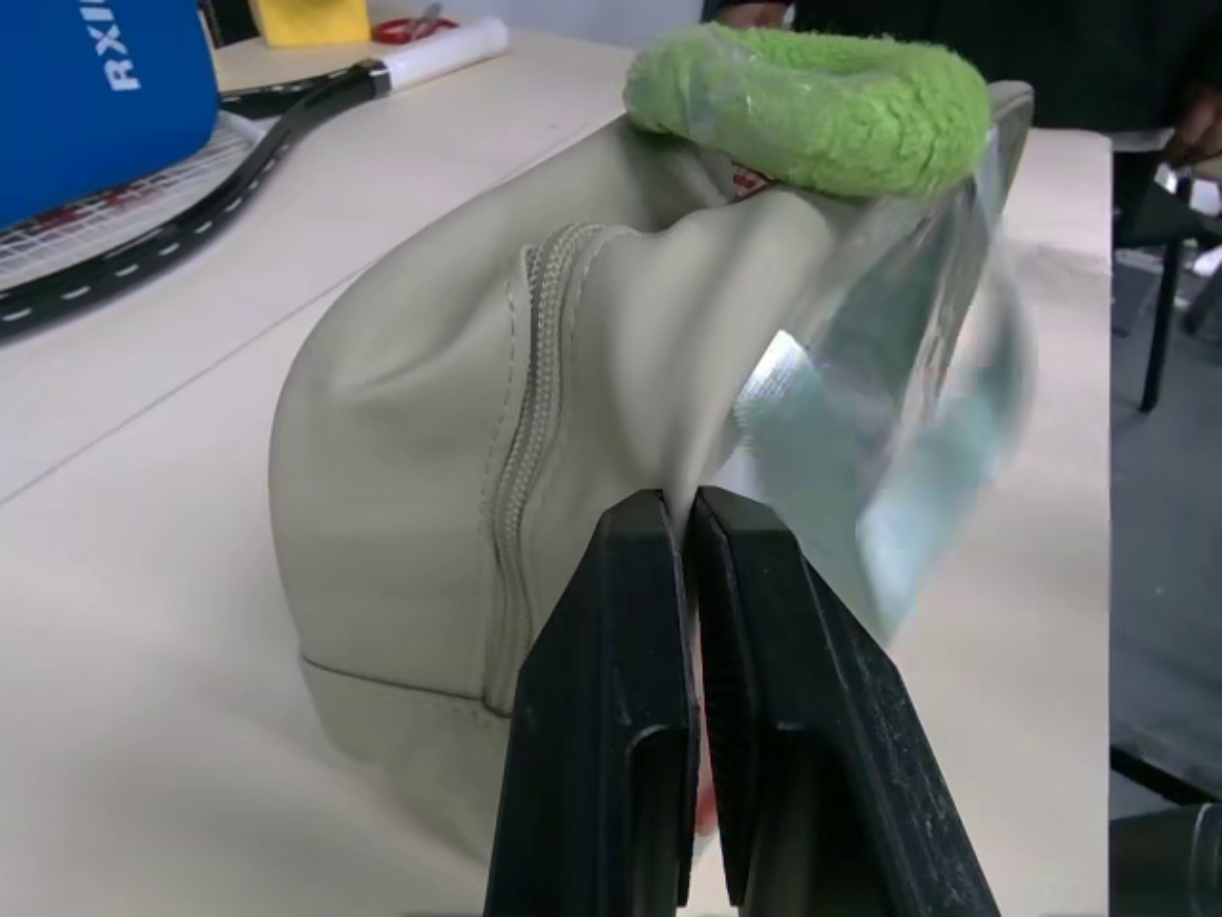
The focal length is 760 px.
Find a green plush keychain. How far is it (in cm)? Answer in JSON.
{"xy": [825, 113], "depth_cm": 12.4}
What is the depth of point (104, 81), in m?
0.408
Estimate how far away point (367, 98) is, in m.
0.603
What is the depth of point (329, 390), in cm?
13.5
